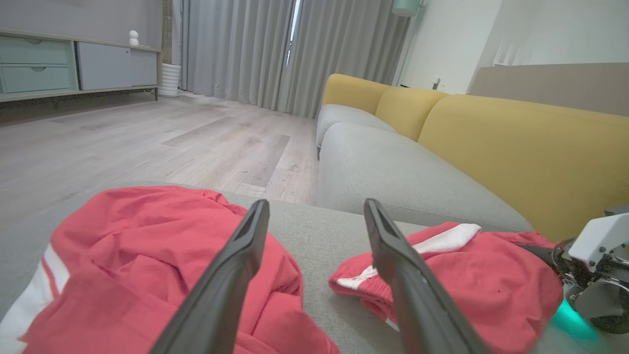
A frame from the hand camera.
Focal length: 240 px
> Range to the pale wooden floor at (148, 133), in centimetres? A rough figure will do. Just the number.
160
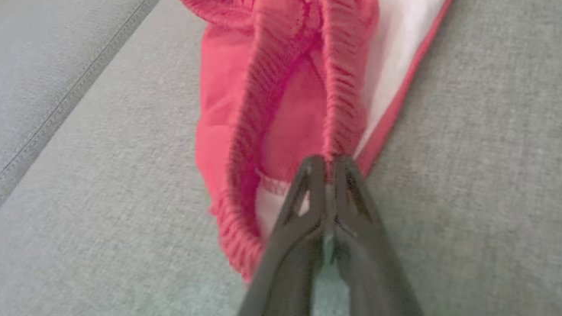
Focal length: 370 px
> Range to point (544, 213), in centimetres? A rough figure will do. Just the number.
9
